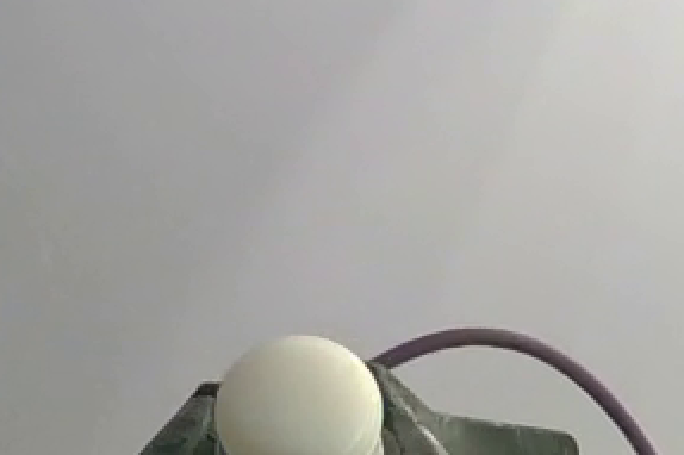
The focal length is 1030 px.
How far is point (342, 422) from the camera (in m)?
0.106
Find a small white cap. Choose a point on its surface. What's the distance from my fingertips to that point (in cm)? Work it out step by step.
Where the fingertips would meet: at (296, 416), depth: about 14.9 cm
Small white cap: at (299, 391), depth: about 10.6 cm
Forward = object depth - fingertip depth = 10.6 - 14.9 = -4.3 cm
Right of the fingertips: about 0.1 cm
Down from the fingertips: about -0.8 cm
Straight-line distance = sqrt(forward^2 + right^2 + down^2) = sqrt((-4.3)^2 + 0.1^2 + (-0.8)^2) = 4.4 cm
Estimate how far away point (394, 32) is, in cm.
80.1
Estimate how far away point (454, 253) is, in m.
0.822
